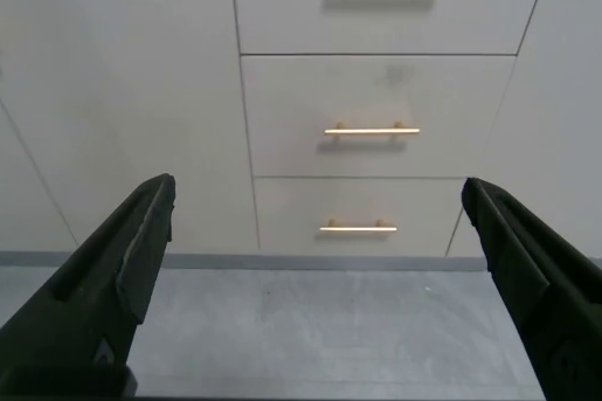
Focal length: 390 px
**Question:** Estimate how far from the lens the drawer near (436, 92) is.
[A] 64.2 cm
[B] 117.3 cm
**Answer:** A

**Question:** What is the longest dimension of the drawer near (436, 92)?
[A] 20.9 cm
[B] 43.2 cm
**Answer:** B

